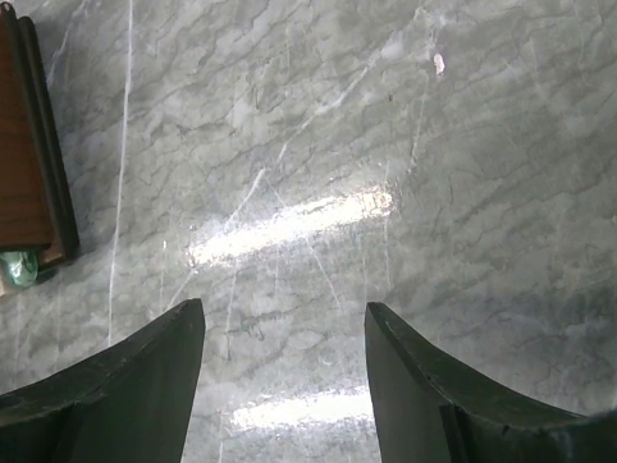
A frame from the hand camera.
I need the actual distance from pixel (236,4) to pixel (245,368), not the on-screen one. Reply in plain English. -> The straight-line distance between pixel (236,4) and pixel (245,368) is 16.4cm.
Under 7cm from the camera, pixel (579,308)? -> No
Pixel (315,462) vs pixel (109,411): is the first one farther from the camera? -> Yes
